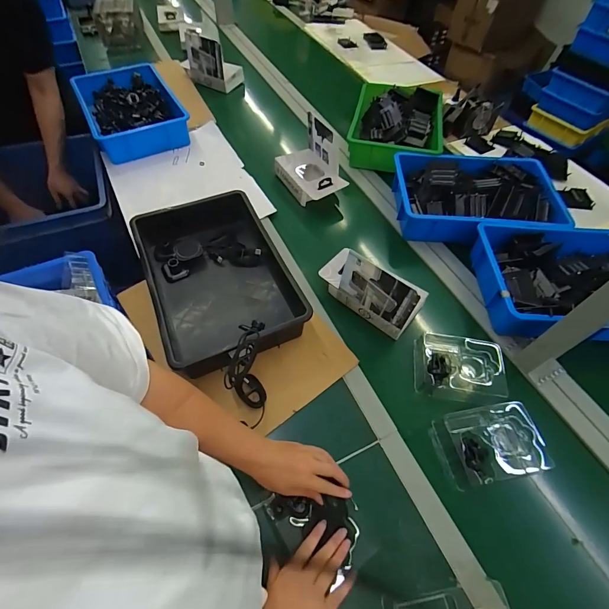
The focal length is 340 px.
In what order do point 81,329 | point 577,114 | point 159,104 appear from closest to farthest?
point 81,329, point 159,104, point 577,114

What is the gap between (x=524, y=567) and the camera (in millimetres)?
514

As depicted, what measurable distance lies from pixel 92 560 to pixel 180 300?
0.66 m

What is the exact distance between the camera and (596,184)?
1.05 meters

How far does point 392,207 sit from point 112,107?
39.14 inches

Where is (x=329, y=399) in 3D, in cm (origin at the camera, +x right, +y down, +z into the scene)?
(4.7, 18.4, 65.1)

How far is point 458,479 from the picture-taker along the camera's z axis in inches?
23.02

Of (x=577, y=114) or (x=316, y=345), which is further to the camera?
(x=577, y=114)

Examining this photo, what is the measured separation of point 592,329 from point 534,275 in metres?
0.22

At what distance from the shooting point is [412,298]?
24.30 inches

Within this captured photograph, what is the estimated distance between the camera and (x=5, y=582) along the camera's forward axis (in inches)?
5.48

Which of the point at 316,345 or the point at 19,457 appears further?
the point at 316,345

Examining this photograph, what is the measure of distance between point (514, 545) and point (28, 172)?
1583 mm

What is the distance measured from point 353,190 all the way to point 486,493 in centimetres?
80.7

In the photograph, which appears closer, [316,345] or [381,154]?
[316,345]

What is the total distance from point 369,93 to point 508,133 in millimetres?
520

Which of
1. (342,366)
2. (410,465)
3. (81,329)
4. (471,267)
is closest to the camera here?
(81,329)

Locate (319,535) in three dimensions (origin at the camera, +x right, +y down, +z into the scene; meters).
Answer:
(0.022, 0.335, 0.489)

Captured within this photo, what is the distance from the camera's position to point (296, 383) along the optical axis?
26.06 inches

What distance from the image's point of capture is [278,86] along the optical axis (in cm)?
135.7

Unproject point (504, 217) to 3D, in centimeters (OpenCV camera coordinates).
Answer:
(49.8, -21.6, 84.2)

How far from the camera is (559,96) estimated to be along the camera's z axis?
5.127 feet

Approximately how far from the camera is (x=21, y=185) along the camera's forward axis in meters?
1.11
